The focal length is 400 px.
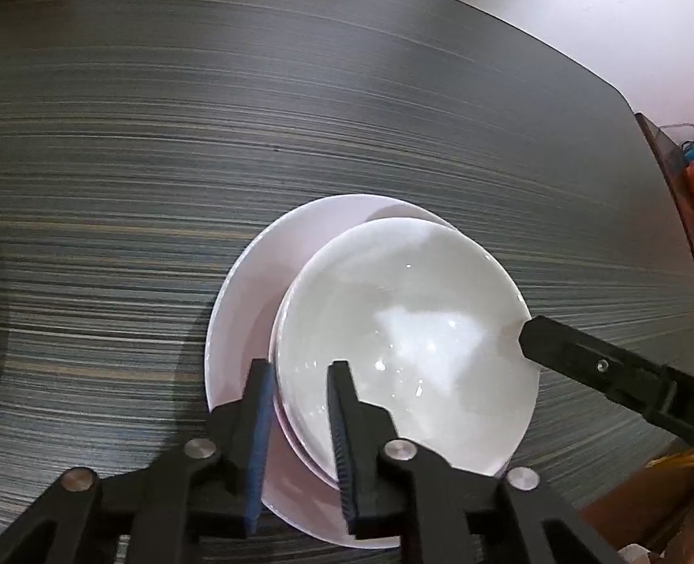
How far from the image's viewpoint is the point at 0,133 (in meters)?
0.17

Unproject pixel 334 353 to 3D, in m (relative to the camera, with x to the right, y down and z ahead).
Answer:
(-0.004, 0.026, 0.144)

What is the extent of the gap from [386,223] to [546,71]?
18.79 inches

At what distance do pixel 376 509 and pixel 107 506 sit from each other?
0.171 ft

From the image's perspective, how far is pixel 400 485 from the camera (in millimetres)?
74

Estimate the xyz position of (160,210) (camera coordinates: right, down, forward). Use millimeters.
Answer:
(-101, -39, 199)

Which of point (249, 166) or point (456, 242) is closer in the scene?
point (456, 242)

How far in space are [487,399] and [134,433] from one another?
0.16m

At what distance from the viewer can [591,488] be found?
0.826 feet

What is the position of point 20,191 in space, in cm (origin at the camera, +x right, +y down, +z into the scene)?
(-18.4, -5.0, 16.8)

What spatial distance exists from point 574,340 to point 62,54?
354 mm

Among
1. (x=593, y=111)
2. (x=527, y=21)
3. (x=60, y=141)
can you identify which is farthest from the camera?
(x=527, y=21)

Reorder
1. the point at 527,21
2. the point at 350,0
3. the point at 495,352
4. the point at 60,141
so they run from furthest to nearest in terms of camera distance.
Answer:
1. the point at 527,21
2. the point at 350,0
3. the point at 60,141
4. the point at 495,352

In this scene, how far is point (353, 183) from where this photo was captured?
25.3cm

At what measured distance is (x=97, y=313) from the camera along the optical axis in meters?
0.17

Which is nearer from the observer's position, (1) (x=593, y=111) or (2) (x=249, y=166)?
(2) (x=249, y=166)

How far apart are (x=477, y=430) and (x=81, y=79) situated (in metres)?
0.31

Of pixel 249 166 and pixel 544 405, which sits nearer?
pixel 249 166

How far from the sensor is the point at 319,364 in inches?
5.43

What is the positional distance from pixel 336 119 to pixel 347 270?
6.38 inches

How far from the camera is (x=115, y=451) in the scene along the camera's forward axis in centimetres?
15.3

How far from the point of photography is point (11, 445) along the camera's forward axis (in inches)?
5.15

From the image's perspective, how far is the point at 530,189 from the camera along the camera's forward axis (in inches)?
12.89
